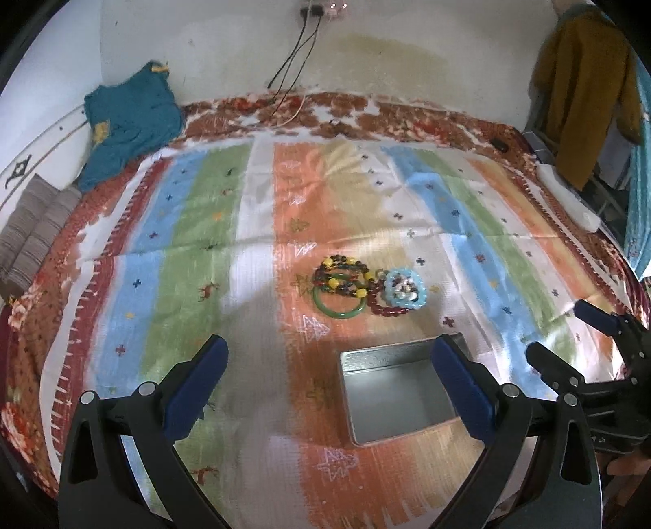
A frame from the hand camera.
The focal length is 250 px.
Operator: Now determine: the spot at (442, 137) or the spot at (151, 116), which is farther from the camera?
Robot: spot at (442, 137)
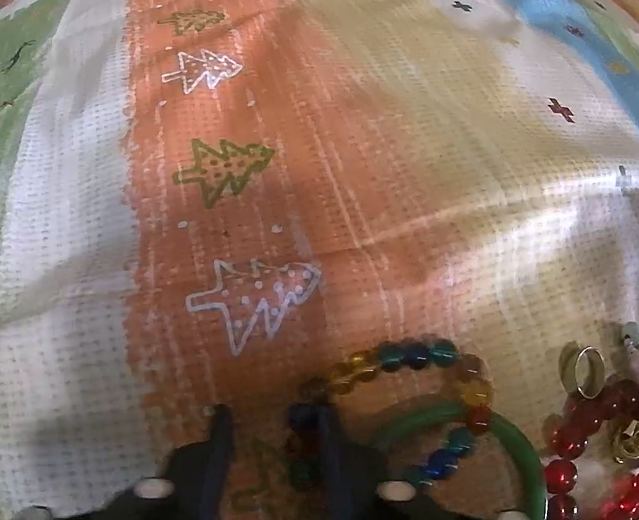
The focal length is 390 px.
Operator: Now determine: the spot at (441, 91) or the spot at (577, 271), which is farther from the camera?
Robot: spot at (441, 91)
